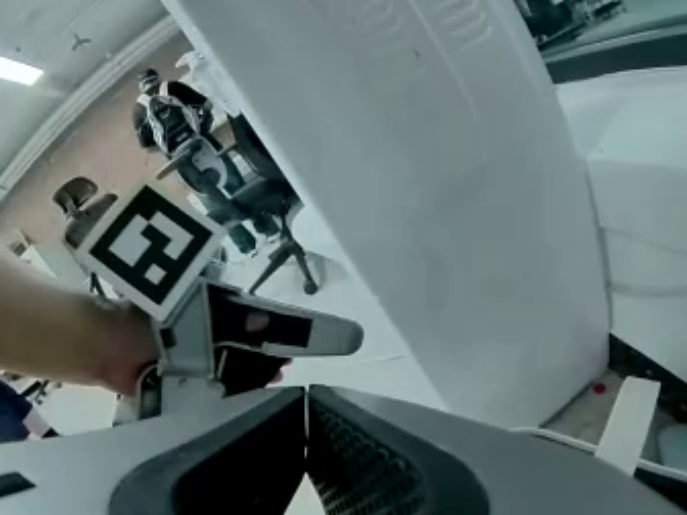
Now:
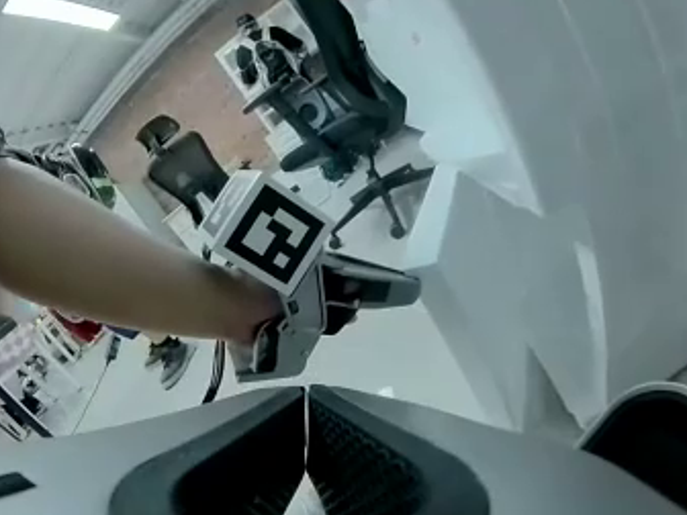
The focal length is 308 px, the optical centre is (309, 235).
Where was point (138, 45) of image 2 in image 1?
[61, 101]
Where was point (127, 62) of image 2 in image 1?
[50, 117]
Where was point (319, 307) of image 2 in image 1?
moved
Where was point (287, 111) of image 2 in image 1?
[196, 174]
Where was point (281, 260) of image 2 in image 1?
moved
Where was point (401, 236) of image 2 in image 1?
[314, 291]
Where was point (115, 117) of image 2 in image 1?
[35, 174]
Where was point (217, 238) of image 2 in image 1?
moved
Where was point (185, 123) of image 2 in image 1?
[103, 185]
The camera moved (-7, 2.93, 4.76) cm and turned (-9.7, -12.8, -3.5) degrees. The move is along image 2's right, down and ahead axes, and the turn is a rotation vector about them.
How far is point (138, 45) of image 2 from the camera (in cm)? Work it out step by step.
Same point in image 1: (61, 101)
Lens distortion: too large to triangulate
Depth by eye ~ 328.9 cm
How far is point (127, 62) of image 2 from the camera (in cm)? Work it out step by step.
Same point in image 1: (50, 117)
Lens distortion: too large to triangulate
Depth by eye ~ 337.3 cm
